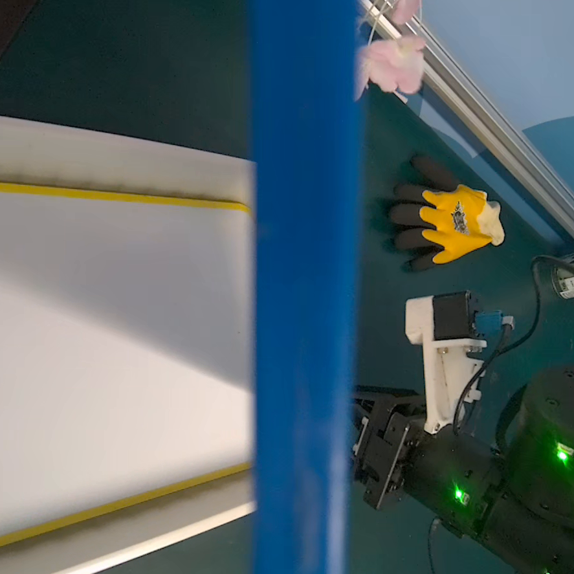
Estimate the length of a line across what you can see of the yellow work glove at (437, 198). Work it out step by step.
True size: about 13.1 cm
Endpoints: (423, 156), (458, 257)
Size in pixels = sqrt((458 - 423)^2 + (257 - 156)^2) = 107 px
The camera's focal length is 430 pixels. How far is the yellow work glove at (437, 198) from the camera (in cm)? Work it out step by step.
Distance = focal length * true size / size in pixels = 430 * 13.1 / 107 = 52.6 cm
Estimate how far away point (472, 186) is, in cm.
63.8
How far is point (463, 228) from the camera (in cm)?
57.4
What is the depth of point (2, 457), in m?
0.224
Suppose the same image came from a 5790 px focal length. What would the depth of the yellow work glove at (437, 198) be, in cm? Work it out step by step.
Distance = focal length * true size / size in pixels = 5790 * 13.1 / 107 = 708.9 cm
